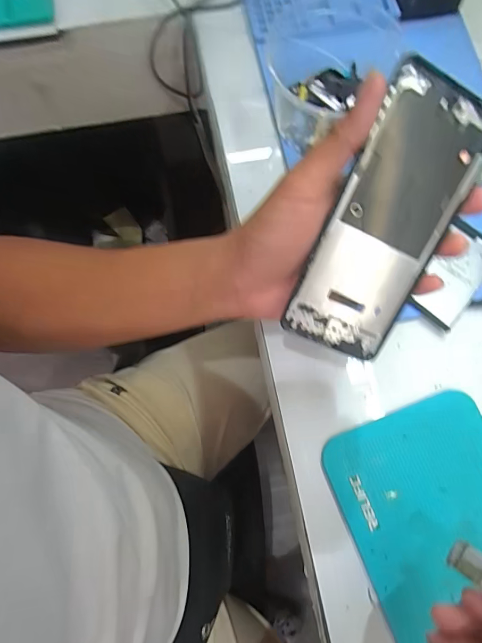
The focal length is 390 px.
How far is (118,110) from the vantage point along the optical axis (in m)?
0.546

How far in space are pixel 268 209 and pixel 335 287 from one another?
0.063 metres

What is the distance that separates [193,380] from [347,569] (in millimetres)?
312

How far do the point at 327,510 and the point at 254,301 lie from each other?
0.176 meters

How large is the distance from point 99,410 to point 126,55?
1.313ft

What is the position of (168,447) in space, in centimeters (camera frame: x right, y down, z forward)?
(-8.9, 16.0, 48.0)

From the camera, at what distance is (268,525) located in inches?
38.55

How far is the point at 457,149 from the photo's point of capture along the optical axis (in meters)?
0.226

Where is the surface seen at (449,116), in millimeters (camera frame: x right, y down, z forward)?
(116, -112, 220)

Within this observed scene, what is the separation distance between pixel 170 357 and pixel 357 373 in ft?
0.955

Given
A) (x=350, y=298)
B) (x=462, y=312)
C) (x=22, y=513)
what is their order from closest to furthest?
1. (x=22, y=513)
2. (x=350, y=298)
3. (x=462, y=312)

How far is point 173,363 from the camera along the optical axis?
53.2 centimetres

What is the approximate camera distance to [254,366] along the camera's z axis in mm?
547

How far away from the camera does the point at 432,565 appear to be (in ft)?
0.853

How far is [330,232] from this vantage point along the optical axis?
235 millimetres

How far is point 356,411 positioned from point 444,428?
7.3 centimetres

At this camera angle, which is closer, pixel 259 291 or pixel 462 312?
pixel 259 291

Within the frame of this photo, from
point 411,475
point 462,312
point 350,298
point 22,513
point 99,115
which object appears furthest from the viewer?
point 99,115

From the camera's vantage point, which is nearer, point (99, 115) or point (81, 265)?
point (81, 265)

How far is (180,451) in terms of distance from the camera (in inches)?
19.19

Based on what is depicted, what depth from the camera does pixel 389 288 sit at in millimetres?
248

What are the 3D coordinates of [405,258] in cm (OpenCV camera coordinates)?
(10.4, -3.8, 24.1)
